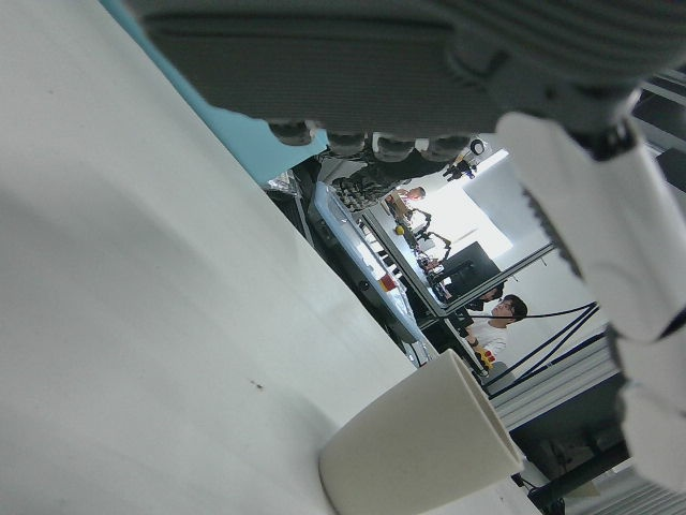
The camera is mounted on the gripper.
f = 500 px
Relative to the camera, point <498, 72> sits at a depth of 7 cm.
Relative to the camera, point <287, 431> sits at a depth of 30 cm.
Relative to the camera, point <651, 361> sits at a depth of 8 cm.
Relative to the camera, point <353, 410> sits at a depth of 42 cm.
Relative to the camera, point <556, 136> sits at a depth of 7 cm.
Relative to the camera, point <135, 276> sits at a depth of 25 cm.
